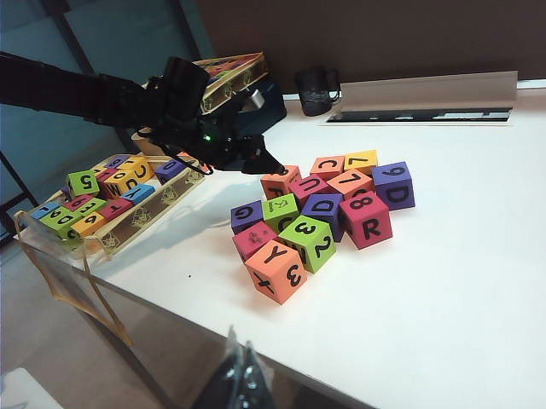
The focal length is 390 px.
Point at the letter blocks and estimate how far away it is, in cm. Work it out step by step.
Pixel: (305, 220)
Edge pixels: (295, 219), (329, 259)
Size in pixels = √((329 - 295)² + (259 - 219)²) = 52 px
Physical size ≈ 7.0 cm
Distance from the camera = focal length · physical size / size in pixels = 390 · 7.0 / 52 = 52.5 cm
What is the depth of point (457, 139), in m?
0.68
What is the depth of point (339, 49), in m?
0.91
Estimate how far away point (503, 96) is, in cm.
74.1
